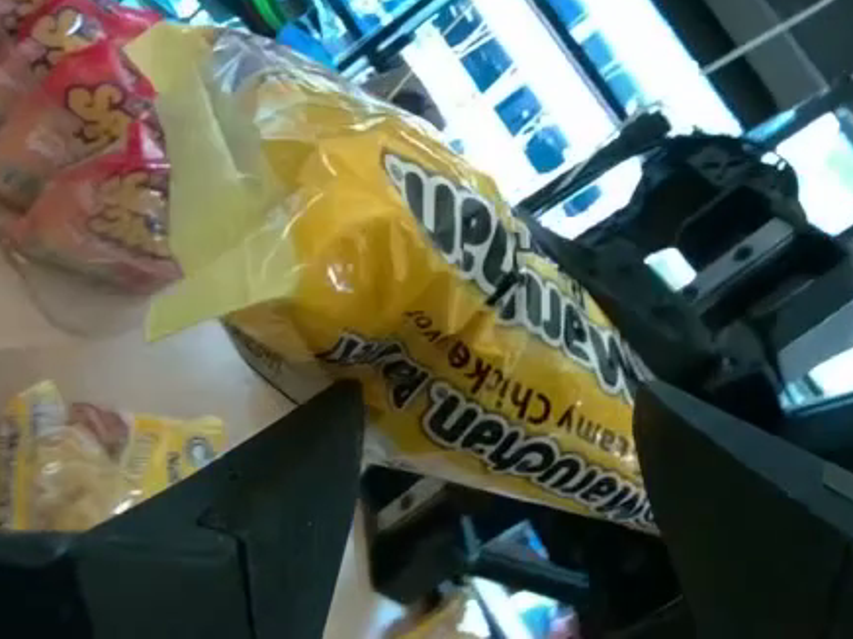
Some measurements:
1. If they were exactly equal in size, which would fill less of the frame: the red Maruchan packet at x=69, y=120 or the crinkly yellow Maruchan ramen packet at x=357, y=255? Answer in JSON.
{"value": "the red Maruchan packet"}
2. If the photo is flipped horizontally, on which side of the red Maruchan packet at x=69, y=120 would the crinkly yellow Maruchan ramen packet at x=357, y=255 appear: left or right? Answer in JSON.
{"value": "left"}
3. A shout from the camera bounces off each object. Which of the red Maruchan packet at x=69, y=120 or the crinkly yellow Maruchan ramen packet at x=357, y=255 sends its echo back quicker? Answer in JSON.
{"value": "the crinkly yellow Maruchan ramen packet"}
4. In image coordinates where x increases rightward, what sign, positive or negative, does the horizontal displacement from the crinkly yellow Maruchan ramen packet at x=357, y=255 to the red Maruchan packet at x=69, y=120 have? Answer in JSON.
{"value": "negative"}
